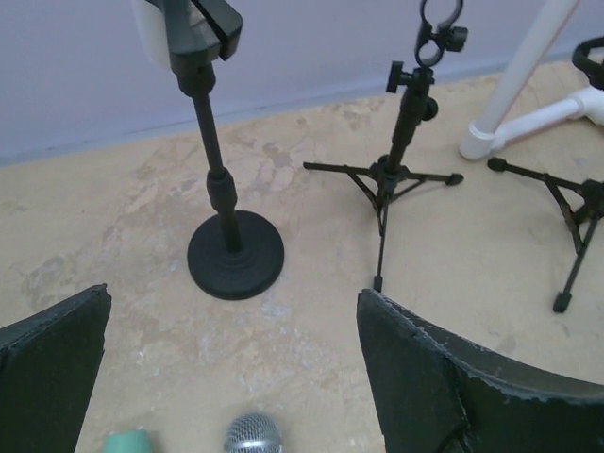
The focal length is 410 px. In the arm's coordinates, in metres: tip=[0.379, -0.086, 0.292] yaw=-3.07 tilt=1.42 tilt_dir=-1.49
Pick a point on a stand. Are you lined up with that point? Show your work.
Stand: at (236, 256)
Where the gripper would land if lowered vertically: (266, 412)
Error right in the image: about -0.031 m
Error up in the image: about 0.161 m
Image right, in the arm's axes = (cos(yaw), sin(yaw)) = (cos(-3.07), sin(-3.07)) = (-0.997, -0.072)
Image up, in the arm's axes = (-sin(yaw), cos(yaw)) = (0.072, -0.997)
Move = error right * image right + error up * image up = -0.031 * (-0.997, -0.072) + 0.161 * (0.072, -0.997) = (0.042, -0.158) m
Target = tip + move = (0.379, -0.086) + (0.042, -0.158) = (0.421, -0.244) m
Distance to move = sqrt(0.042^2 + (-0.158)^2) = 0.163 m
Lined up (within 0.02 m)? 0.163 >= 0.02, so no
